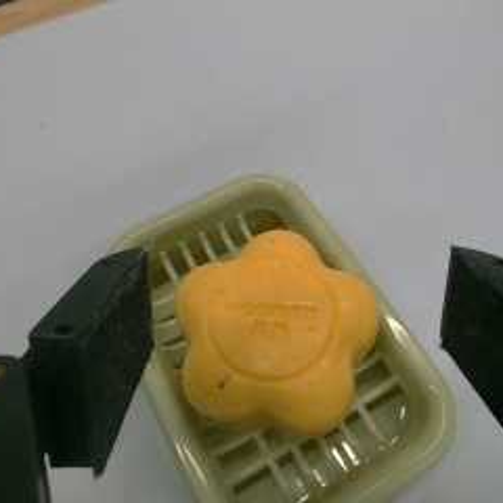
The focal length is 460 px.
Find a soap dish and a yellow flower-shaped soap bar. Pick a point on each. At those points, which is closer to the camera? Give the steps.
Soap dish: at (353, 466), depth: about 14.6 cm
Yellow flower-shaped soap bar: at (275, 313), depth: about 12.5 cm
Depths: 12.5 < 14.6
Closer to the camera: yellow flower-shaped soap bar
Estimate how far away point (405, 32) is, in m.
0.271
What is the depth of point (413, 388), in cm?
14.8
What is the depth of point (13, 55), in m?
0.280
